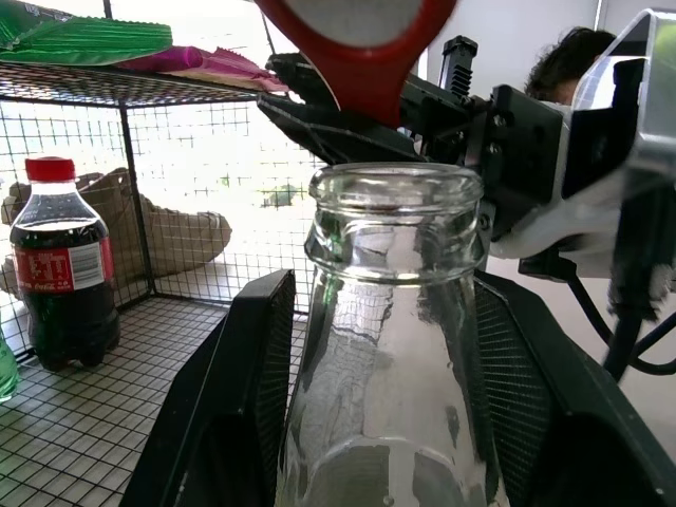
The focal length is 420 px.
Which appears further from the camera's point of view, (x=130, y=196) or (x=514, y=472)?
(x=130, y=196)

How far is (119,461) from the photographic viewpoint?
0.23 m

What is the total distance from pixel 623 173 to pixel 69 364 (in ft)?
1.22

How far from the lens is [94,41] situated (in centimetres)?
16.0

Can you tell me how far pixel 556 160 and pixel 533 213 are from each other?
0.063 feet

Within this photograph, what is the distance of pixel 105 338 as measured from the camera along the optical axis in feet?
1.05

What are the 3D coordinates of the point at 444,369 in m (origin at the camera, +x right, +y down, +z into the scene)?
(0.019, 0.021, 0.075)

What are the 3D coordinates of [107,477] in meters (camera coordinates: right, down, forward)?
(-0.124, 0.119, 0.218)

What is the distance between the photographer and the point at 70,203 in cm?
29.4

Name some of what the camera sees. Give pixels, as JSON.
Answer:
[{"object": "glass bottle", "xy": [392, 317]}]

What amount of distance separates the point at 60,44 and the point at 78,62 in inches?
0.43

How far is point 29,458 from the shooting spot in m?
0.23

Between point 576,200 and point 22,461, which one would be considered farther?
point 22,461

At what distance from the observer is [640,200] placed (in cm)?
12.0

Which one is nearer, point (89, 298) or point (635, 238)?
point (635, 238)

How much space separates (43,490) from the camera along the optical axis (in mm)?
210

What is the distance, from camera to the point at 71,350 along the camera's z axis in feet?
1.00
